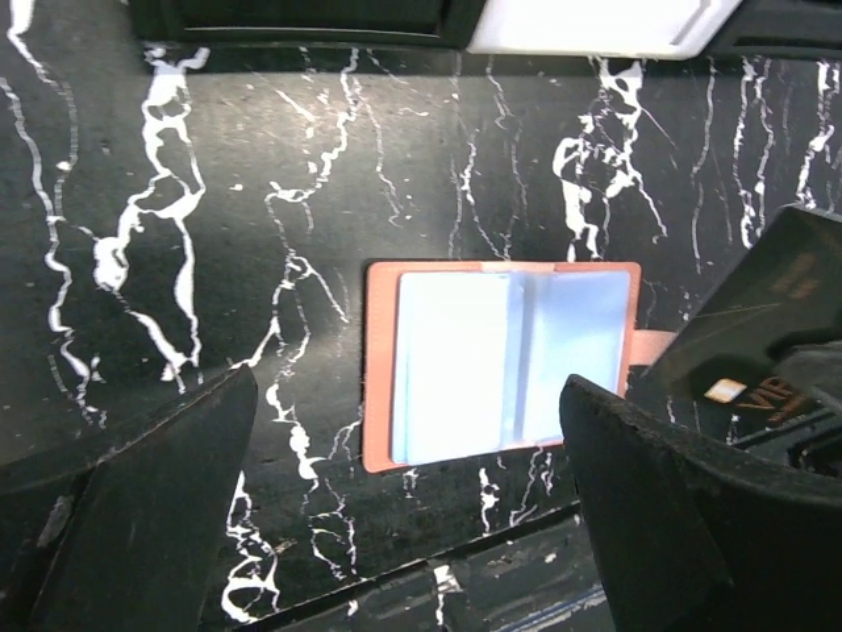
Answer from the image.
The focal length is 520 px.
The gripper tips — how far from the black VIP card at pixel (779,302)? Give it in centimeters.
The distance from the fingertips to the black VIP card at pixel (779,302) is 12.1 centimetres.
